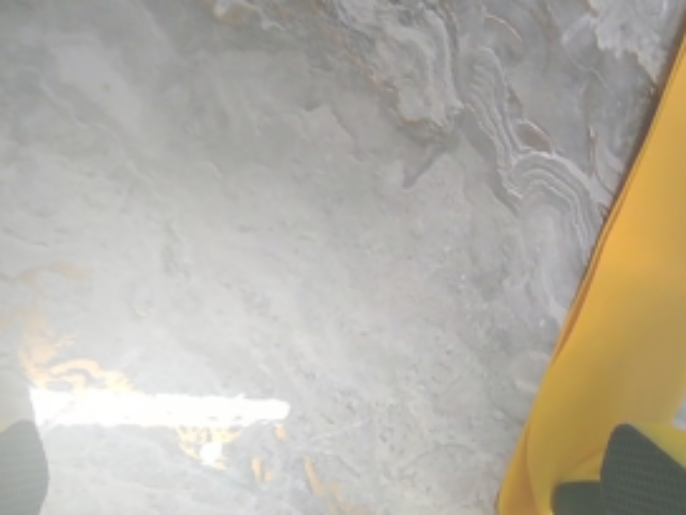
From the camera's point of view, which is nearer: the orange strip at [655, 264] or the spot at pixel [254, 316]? The spot at pixel [254, 316]
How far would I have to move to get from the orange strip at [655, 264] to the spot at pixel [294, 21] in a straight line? 16.1 cm
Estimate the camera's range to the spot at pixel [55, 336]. 9.7 cm
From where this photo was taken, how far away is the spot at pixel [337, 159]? 11.9 cm
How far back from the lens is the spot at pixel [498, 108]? 14.0 cm
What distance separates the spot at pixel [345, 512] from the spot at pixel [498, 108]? 10.9 cm
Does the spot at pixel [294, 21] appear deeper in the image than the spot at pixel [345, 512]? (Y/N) N
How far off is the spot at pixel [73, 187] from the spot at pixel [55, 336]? 2.6 cm
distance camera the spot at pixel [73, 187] 9.1 cm
